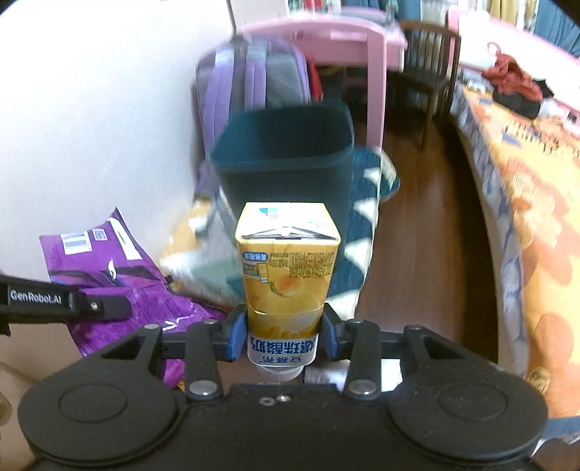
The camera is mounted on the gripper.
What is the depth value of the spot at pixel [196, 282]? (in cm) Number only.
57.5
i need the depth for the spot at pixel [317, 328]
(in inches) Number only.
4.7
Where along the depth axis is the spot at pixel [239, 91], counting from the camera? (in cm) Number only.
56.2
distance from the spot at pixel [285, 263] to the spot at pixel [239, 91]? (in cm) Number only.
61.1
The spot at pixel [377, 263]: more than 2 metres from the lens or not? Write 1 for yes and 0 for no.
0
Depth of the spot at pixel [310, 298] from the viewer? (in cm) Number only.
10.5
